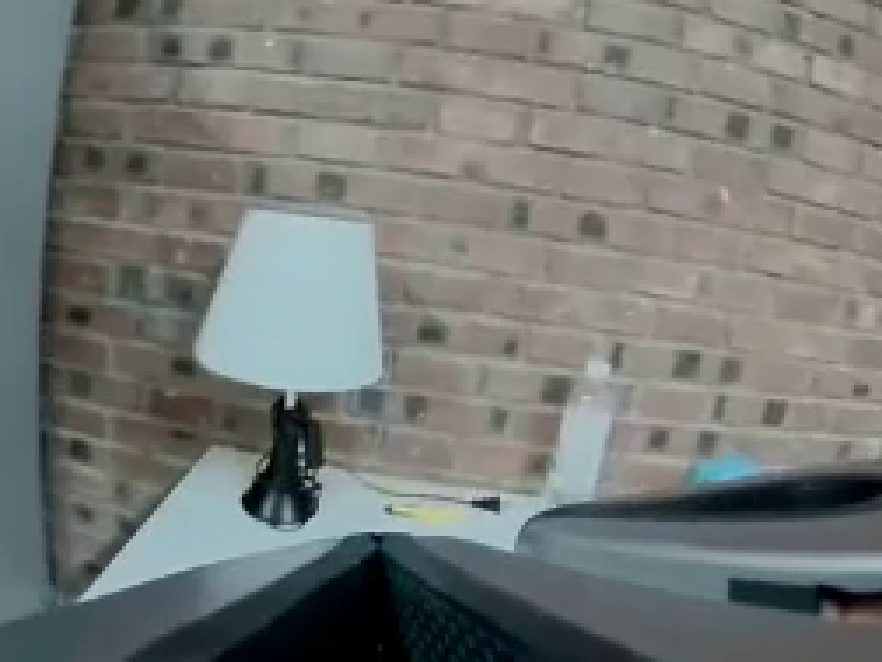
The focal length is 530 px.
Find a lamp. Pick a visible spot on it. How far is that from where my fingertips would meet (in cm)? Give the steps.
Where the fingertips would meet: at (403, 512), depth ~ 11.0 cm
Lamp: at (295, 323), depth ~ 52.7 cm
Forward = object depth - fingertip depth = 52.7 - 11.0 = 41.7 cm
Right of the fingertips ~ -8.0 cm
Down from the fingertips ~ 0.1 cm
Total distance = sqrt(forward**2 + right**2 + down**2) = sqrt(41.7**2 + (-8.0)**2 + 0.1**2) = 42.5 cm
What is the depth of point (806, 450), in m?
0.694
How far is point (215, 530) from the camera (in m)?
0.559
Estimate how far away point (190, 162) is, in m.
0.727
